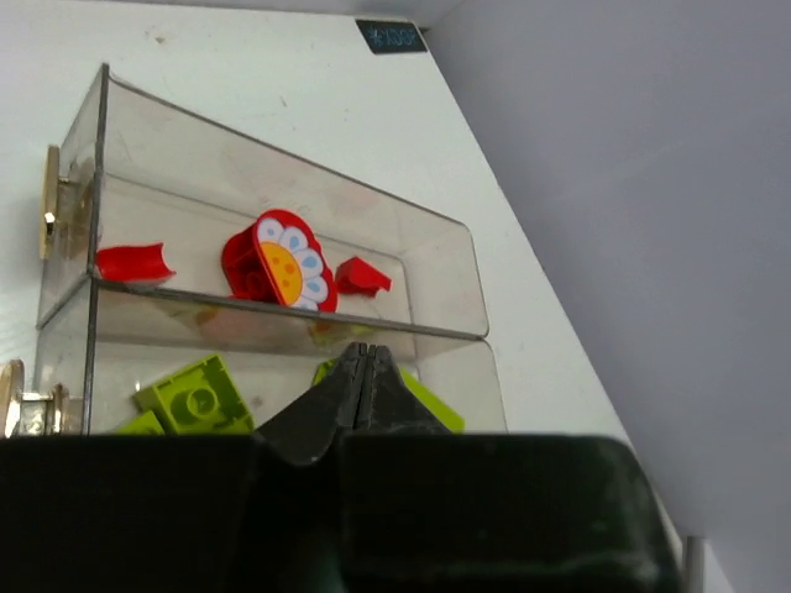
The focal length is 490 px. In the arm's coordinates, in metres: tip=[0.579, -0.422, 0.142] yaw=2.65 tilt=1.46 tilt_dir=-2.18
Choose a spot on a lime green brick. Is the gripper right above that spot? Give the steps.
Lime green brick: pixel (193, 402)
Spot straight below the gripper: (221, 414)
Offset right in the image ~ -0.013 m
Offset up in the image ~ 0.002 m
Image right, in the arm's axes = (cos(yaw), sin(yaw)) = (cos(2.65), sin(2.65)) = (-0.882, 0.472)
Image up, in the arm's axes = (-sin(yaw), cos(yaw)) = (-0.472, -0.882)
Move = offset right * image right + offset up * image up = -0.013 * (-0.882, 0.472) + 0.002 * (-0.472, -0.882) = (0.011, -0.008) m
Goal = tip + move = (0.579, -0.422) + (0.011, -0.008) = (0.590, -0.430) m
Length of the move = sqrt(0.011**2 + (-0.008)**2) = 0.014 m
Lined up (within 0.02 m)? 0.014 < 0.02, so yes
